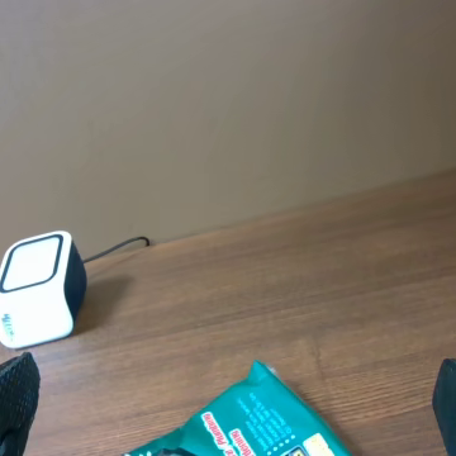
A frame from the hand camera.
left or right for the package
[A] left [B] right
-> [B]
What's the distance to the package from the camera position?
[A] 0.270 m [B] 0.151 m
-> [A]
